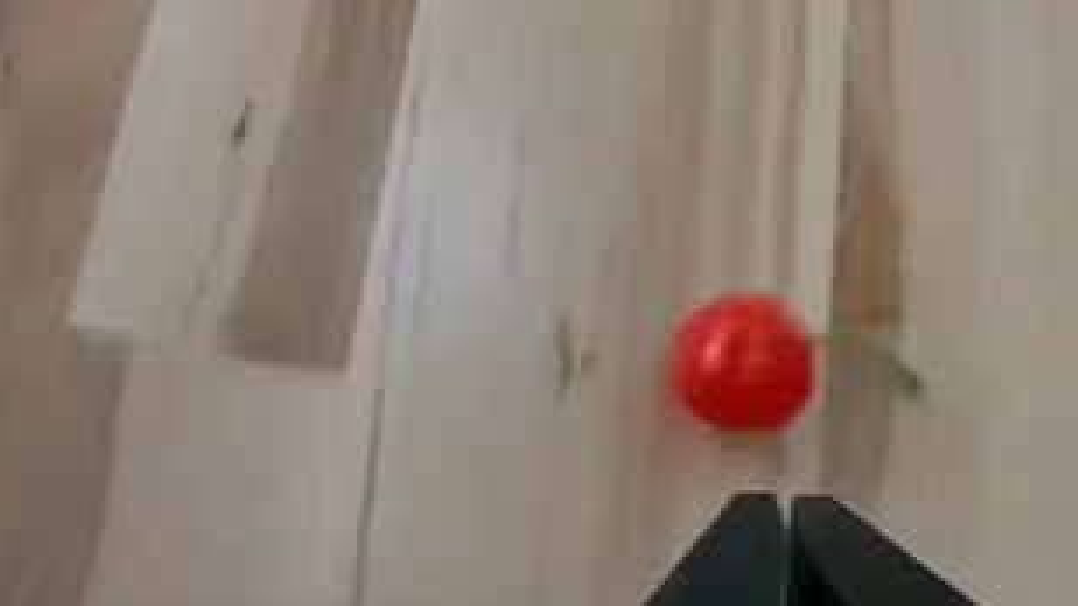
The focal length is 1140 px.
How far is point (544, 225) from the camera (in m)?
0.207
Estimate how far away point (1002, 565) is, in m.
0.219
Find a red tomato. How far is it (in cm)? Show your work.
Position in the image: (743, 352)
Edge pixels: (670, 362), (813, 362)
Apparent size = 813 - 670 = 143 px
Real size: about 2.5 cm
Depth = focal length * real size / apparent size = 1140 * 2.5 / 143 = 19.9 cm
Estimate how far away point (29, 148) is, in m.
0.182
